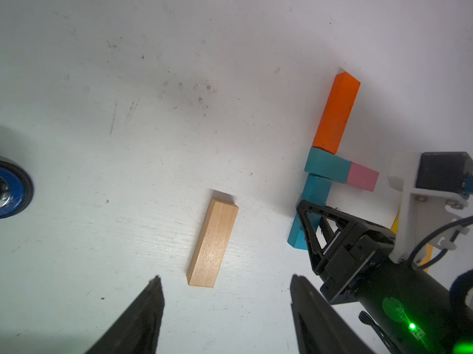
What depth does the camera see the plain wooden block at <214, 242> at? No need to be exact.
21 cm or so.
How far should the jaws open to grab the plain wooden block at <214, 242>? No need to be exact.
roughly 3 cm
